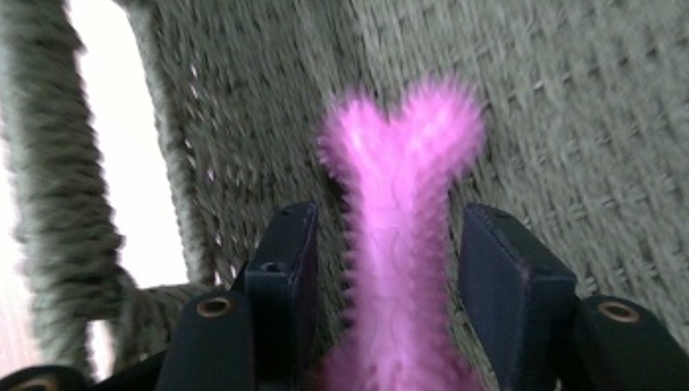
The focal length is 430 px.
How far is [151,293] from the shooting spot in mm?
74

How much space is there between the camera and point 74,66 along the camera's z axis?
0.085 m

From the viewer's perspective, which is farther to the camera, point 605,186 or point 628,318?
point 605,186

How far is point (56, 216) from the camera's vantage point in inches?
2.83

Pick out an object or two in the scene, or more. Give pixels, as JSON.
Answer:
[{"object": "pink spiky bone-shaped rubber toy", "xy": [399, 263]}]

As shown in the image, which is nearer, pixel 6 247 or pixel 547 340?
pixel 547 340

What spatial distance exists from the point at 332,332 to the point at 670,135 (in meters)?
0.148

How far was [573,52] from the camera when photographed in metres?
0.166

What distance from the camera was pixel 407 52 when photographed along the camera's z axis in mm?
179

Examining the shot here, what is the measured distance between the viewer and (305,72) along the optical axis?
186mm

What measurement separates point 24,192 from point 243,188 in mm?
90

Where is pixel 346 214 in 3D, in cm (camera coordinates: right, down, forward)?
(0.1, 0.8, 17.6)

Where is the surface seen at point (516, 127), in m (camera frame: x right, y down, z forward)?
(0.067, -0.027, 0.168)

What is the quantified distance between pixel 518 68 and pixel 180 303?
0.500 feet

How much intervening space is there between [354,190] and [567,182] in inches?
3.24

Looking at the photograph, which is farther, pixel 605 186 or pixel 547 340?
pixel 605 186

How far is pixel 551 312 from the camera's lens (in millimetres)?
68

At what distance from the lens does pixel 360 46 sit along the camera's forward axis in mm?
185
